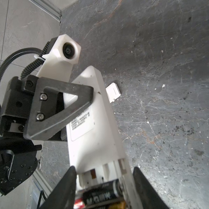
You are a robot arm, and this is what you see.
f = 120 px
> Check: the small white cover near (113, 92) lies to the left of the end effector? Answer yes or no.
no
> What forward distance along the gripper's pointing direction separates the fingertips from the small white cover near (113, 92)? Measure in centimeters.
Looks like 22.9cm.
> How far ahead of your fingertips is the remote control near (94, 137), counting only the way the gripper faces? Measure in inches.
About 0.4in.
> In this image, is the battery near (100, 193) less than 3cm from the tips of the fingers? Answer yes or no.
yes
